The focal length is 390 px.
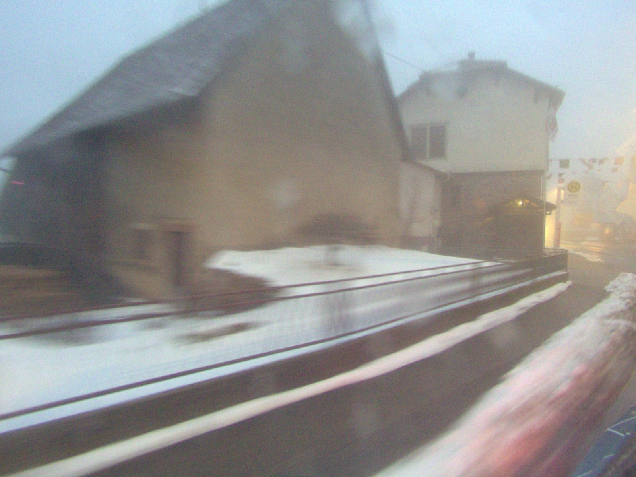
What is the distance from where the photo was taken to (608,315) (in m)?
7.16

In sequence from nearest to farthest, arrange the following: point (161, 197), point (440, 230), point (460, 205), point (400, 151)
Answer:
point (161, 197) → point (400, 151) → point (440, 230) → point (460, 205)

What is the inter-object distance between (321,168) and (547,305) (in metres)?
6.15

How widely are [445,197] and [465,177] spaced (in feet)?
5.75

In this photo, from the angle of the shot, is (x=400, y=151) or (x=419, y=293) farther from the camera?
(x=400, y=151)

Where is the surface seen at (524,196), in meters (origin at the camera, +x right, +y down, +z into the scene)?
(9.96, -1.93, 19.41)

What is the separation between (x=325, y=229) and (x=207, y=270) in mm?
2715

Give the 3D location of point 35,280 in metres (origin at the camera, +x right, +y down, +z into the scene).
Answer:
(-3.76, 0.53, 5.12)

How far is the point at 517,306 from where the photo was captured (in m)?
7.85

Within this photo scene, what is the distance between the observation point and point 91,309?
8.06m

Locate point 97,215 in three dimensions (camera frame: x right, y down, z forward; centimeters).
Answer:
(-628, -63, 1103)

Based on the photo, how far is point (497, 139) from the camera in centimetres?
2239

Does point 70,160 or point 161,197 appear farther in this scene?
point 70,160

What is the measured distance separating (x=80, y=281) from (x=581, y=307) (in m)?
9.27

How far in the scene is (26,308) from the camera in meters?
4.98

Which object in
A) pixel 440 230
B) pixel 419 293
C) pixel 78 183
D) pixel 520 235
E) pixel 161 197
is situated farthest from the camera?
pixel 440 230

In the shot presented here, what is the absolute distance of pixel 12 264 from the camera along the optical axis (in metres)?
5.03

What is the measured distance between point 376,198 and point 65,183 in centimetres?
1021

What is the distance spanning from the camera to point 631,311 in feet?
25.8

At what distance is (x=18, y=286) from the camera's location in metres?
4.91

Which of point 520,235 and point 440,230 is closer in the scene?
point 520,235

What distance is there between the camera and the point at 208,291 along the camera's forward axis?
6.20 meters

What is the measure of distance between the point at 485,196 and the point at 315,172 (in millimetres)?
15611
